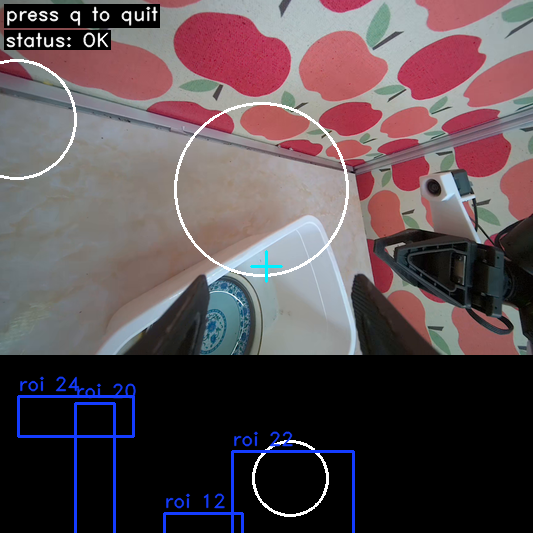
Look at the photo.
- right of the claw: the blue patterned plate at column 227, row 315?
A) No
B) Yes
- A
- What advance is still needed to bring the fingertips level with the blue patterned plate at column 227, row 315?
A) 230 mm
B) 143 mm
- B
